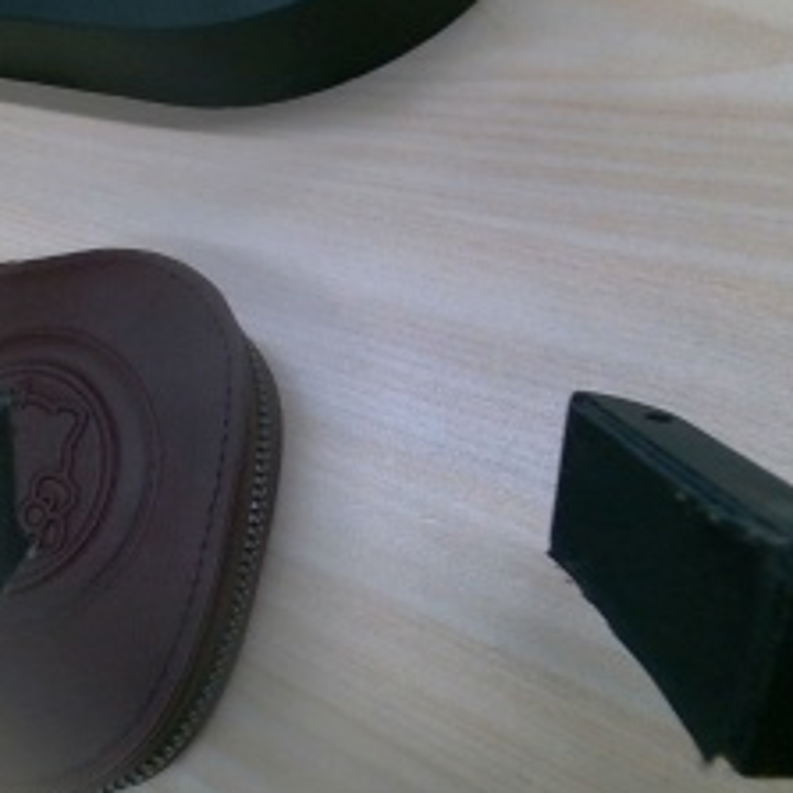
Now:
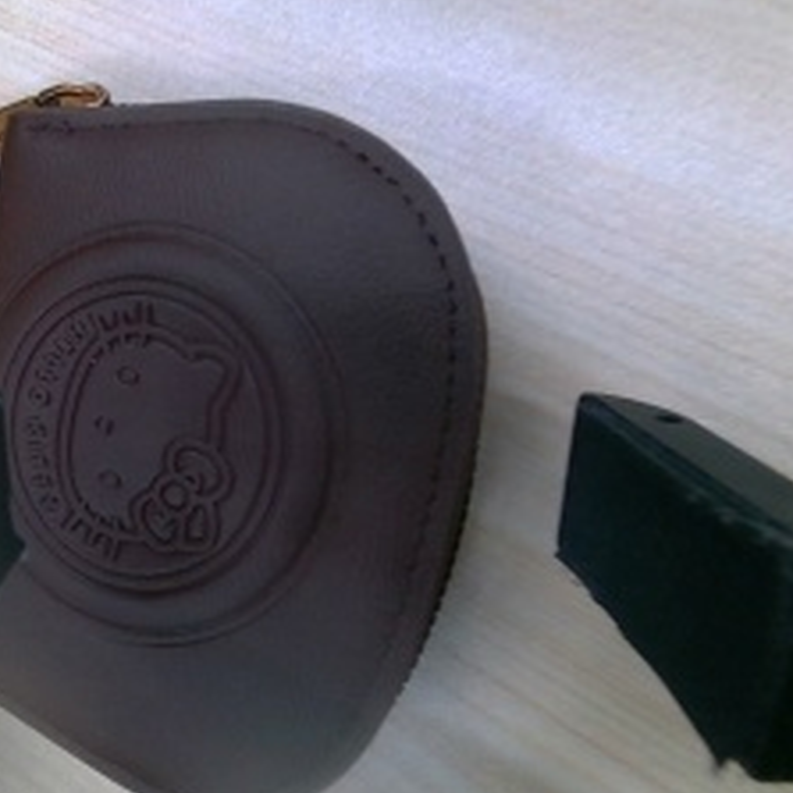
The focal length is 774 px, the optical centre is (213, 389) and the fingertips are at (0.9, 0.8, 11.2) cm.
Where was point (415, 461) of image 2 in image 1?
[207, 464]
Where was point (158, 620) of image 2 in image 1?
[19, 612]
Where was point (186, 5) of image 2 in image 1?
[84, 220]
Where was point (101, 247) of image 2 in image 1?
out of view
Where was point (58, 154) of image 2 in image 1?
out of view
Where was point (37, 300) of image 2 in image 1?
out of view
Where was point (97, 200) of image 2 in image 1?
[1, 318]
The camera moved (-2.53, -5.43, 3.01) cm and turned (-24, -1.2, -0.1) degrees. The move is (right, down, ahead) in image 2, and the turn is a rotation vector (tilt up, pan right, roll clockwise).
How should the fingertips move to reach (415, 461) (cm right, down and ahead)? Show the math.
Same point in image 1: (207, 464)
Lens distortion: small
With the camera's turn undone = (207, 464) rotated by (24, 1.2, 0.1) degrees = (224, 131)
Disparity in y = 131 - 461 = -330 px
Pixels from centre = 131 - 389 = -258 px
Depth = (focal length * move down - pixels from centre * move ahead) / disparity = (774 * (-5.43) - (-258) * 3.01) / (-330) = (-4202.82 - (-776.58)) / (-330) = -3426.24 / (-330) = 10.4 cm
Right of the camera = (x - centre x) * depth / focal length = (415 - 213) * 10.4 / 774 = 2.7 cm
Down from the camera = (y - centre y) * depth / focal length = (461 - 389) * 10.4 / 774 = 1.0 cm
From the fingertips = (right, down, depth) - fingertips = (2.7, 1.0, 10.4) - (0.9, 0.8, 11.2) = (1.8, 0.2, -0.8) cm
Between the fingers? yes
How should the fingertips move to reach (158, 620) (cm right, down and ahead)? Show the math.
Same point in image 1: (19, 612)
Lens distortion: small
With the camera's turn undone = (19, 612) rotated by (24, 1.2, 0.1) degrees = (42, 281)
Disparity in y = 281 - 620 = -339 px
Pixels from centre = 281 - 389 = -108 px
Depth = (focal length * move down - pixels from centre * move ahead) / disparity = (774 * (-5.43) - (-108) * 3.01) / (-339) = (-4202.82 - (-325.08)) / (-339) = -3877.74 / (-339) = 11.4 cm
Right of the camera = (x - centre x) * depth / focal length = (158 - 213) * 11.4 / 774 = -0.8 cm
Down from the camera = (y - centre y) * depth / focal length = (620 - 389) * 11.4 / 774 = 3.4 cm
From the fingertips = (right, down, depth) - fingertips = (-0.8, 3.4, 11.4) - (0.9, 0.8, 11.2) = (-1.7, 2.6, 0.2) cm
Between the fingers? no
